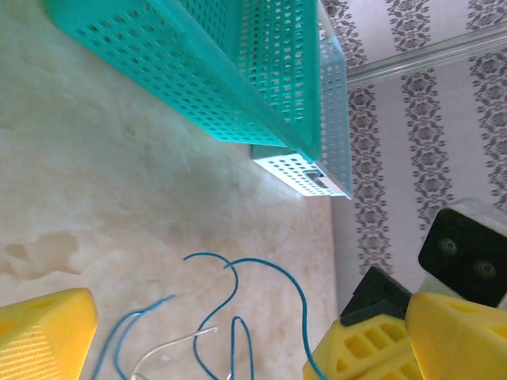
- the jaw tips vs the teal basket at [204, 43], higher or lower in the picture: Lower.
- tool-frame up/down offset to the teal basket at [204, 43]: Up 0.071m.
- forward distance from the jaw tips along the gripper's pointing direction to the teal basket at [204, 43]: 0.109m.
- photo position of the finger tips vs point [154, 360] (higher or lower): Higher.
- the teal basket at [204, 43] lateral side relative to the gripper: Left.
